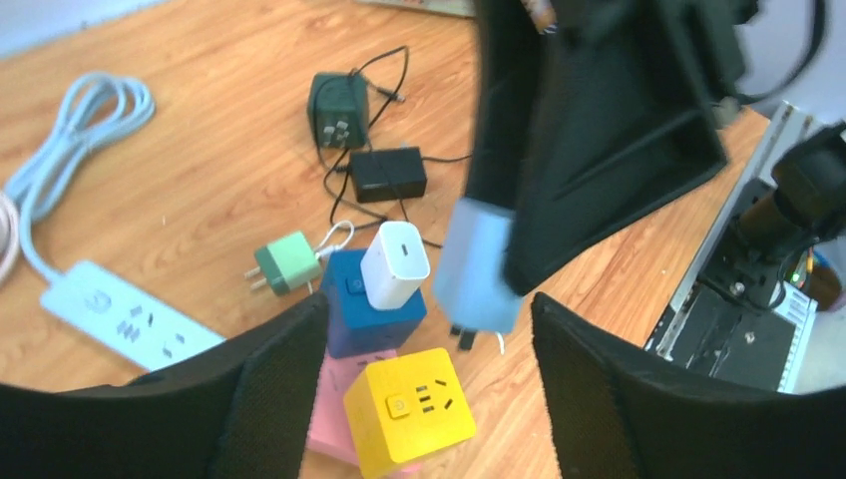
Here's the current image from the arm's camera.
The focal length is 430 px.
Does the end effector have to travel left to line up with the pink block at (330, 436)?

Yep

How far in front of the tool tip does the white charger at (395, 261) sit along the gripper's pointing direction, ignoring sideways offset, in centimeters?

7.7

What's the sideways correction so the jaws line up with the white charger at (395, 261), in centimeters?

2.2 left

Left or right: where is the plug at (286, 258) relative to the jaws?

left

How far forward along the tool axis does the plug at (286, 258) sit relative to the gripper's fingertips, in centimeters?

14.1

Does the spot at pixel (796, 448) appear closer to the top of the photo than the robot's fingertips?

Nope

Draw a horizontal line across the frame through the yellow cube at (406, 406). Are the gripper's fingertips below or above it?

Above

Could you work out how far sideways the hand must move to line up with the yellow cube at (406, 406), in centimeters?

1.4 left

